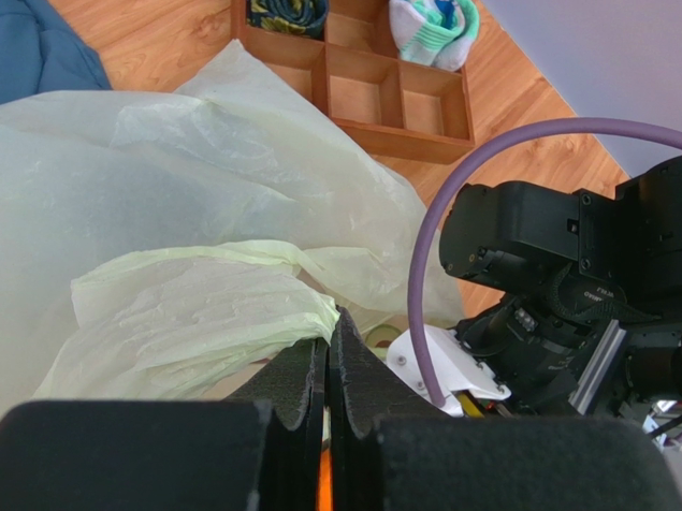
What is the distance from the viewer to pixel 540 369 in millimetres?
294

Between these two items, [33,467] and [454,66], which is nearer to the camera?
[33,467]

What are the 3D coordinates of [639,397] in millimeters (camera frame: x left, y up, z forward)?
(-358, -170, 555)

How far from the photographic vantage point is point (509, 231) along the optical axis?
0.742 ft

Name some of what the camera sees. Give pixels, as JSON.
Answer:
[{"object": "bag", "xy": [189, 310]}]

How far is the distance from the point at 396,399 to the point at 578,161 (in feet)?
2.199

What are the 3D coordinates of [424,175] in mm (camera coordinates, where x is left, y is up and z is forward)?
(-97, 93, 540)

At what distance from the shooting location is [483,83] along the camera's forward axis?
0.615 metres

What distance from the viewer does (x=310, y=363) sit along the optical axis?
0.321 ft

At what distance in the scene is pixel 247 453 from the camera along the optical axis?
1.23 inches

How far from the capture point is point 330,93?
1.516 ft

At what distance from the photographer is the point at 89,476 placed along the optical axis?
0.030 meters

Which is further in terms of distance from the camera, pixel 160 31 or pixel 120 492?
pixel 160 31

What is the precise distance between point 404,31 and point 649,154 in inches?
17.57

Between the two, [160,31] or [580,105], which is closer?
[160,31]

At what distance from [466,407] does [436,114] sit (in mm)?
394

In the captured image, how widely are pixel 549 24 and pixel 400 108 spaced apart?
1.039 ft

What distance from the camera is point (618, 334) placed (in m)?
0.597
